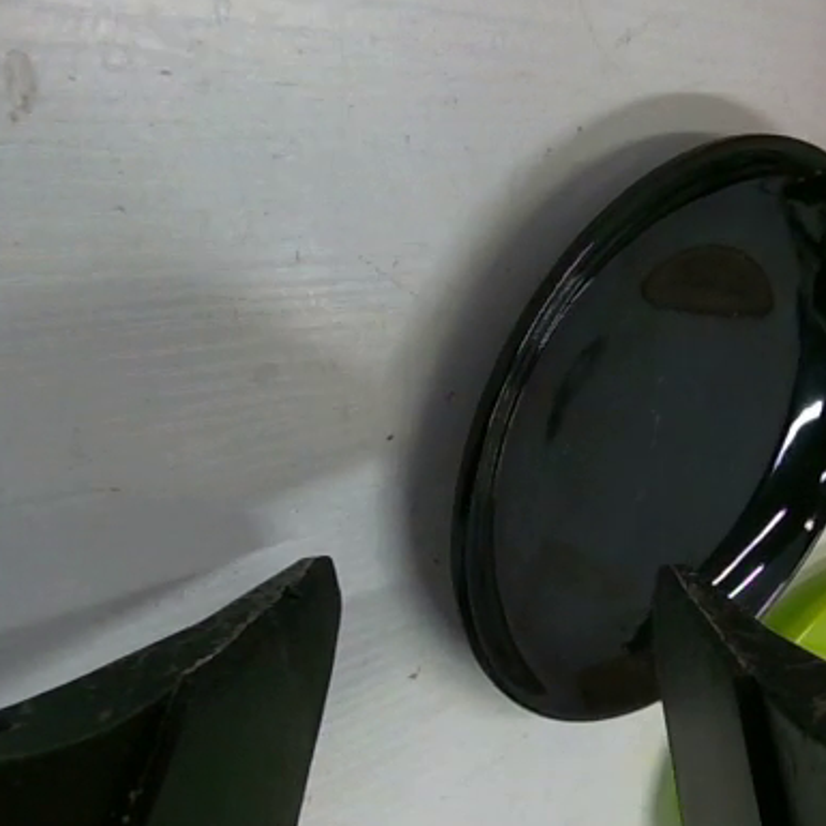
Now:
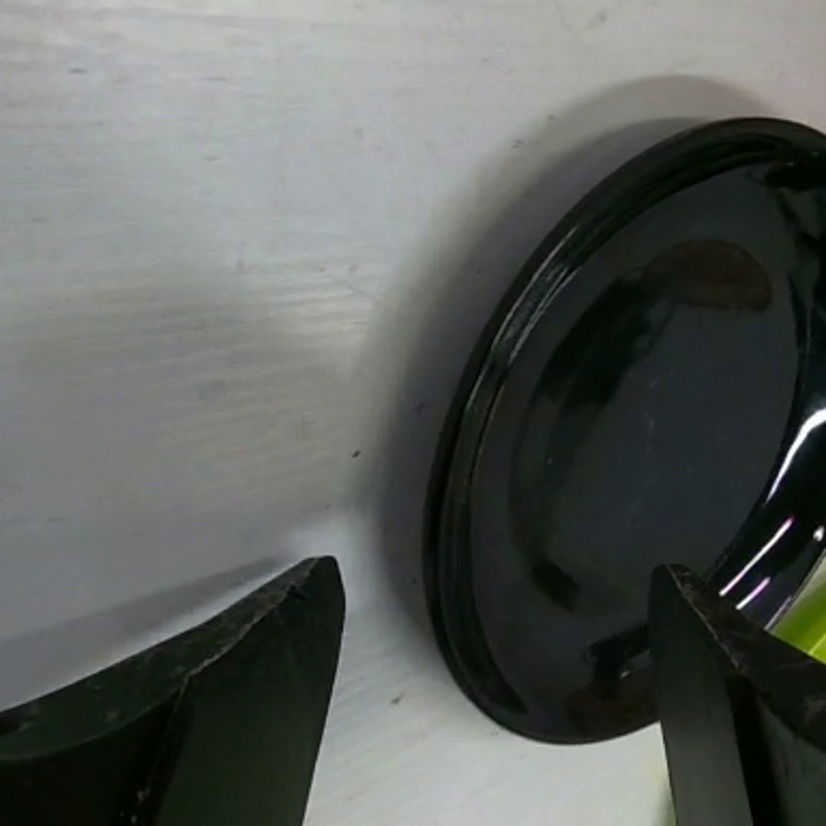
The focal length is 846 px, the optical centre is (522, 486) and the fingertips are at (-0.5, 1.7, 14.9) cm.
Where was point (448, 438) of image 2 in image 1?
[480, 424]
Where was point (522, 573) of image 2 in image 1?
[539, 556]
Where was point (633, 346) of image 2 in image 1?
[642, 347]
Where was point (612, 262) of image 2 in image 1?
[629, 268]
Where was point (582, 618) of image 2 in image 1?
[592, 601]
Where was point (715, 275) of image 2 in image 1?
[720, 284]
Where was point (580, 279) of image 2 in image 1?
[599, 284]
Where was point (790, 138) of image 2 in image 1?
[795, 154]
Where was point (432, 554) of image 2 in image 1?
[461, 533]
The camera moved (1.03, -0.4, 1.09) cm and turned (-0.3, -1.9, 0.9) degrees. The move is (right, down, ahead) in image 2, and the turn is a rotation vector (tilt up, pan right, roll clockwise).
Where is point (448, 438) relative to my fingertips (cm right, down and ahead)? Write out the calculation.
In image 1: (480, 424)
Lens distortion: small
Corrected for the turn = (480, 424) rotated by (0.3, 1.9, -0.9) degrees = (507, 420)
Disparity in x = 507 - 448 = 59 px
Pixels from centre = 507 - 522 = -15 px
Depth = (focal length × move right - pixels from centre × move ahead) / disparity = (846 × 1.03 - (-15) × 1.09) / 59 = (871.38 - (-16.35)) / 59 = 887.73 / 59 = 15.0 cm
Right of the camera = (x - centre x) × depth / focal length = (448 - 522) × 15.0 / 846 = -1.3 cm
Down from the camera = (y - centre y) × depth / focal length = (438 - 486) × 15.0 / 846 = -0.9 cm
Offset = (right, down, depth) - fingertips = (-1.3, -0.9, 15.0) - (-0.5, 1.7, 14.9) = (-0.8, -2.6, 0.1) cm
Is that point where the fingertips would close? no
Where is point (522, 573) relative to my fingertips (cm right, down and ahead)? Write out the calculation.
In image 1: (539, 556)
Lens distortion: small
Corrected for the turn = (539, 556) rotated by (0.3, 1.9, -0.9) degrees = (568, 551)
Disparity in x = 568 - 522 = 46 px
Pixels from centre = 568 - 522 = 46 px
Depth = (focal length × move right - pixels from centre × move ahead) / disparity = (846 × 1.03 - 46 × 1.09) / 46 = (871.38 - 50.14) / 46 = 821.24 / 46 = 17.9 cm
Right of the camera = (x - centre x) × depth / focal length = (522 - 522) × 17.9 / 846 = 0.0 cm
Down from the camera = (y - centre y) × depth / focal length = (573 - 486) × 17.9 / 846 = 1.8 cm
Offset = (right, down, depth) - fingertips = (0.0, 1.8, 17.9) - (-0.5, 1.7, 14.9) = (0.5, 0.1, 3.0) cm
Is that point where the fingertips would close? no
